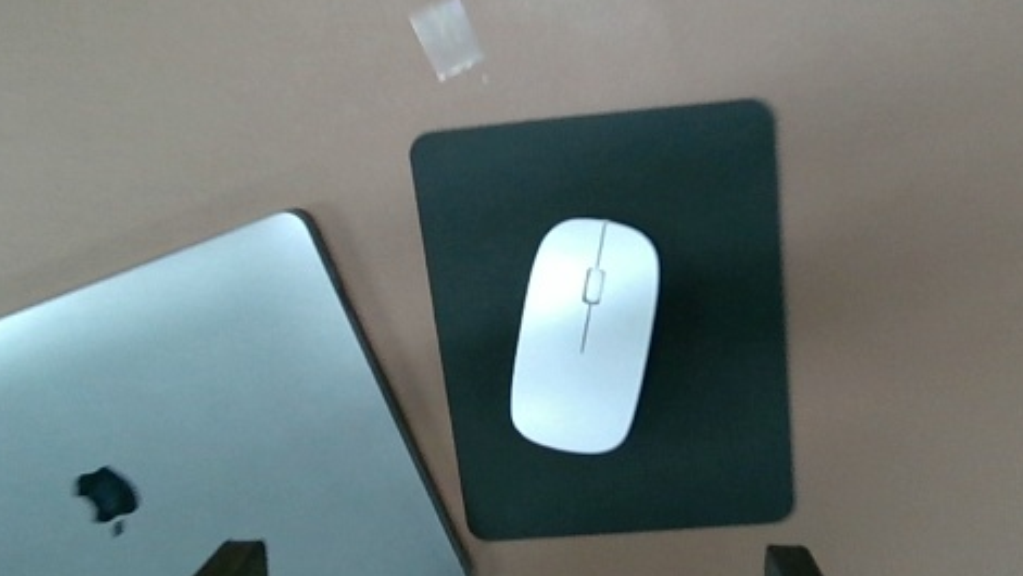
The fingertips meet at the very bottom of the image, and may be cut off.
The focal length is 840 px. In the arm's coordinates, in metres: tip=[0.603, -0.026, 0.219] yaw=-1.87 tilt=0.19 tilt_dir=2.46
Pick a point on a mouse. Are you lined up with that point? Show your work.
Mouse: at (596, 270)
Going straight down, the gripper lands at: (583, 253)
Offset right in the image ≈ 0.006 m
Offset up in the image ≈ -0.008 m
Image right, in the arm's axes = (cos(yaw), sin(yaw)) = (cos(-1.87), sin(-1.87)) = (-0.295, -0.956)
Image up, in the arm's axes = (-sin(yaw), cos(yaw)) = (0.956, -0.295)
Move = offset right · image right + offset up · image up = 0.006 · (-0.295, -0.956) + (-0.008) · (0.956, -0.295) = (-0.009, -0.003) m
New position = tip + move = (0.603, -0.026) + (-0.009, -0.003) = (0.594, -0.029) m
Distance to move = √((-0.009)² + (-0.003)²) = 0.009 m
Lined up (within 0.02 m)? 0.009 < 0.02, so yes
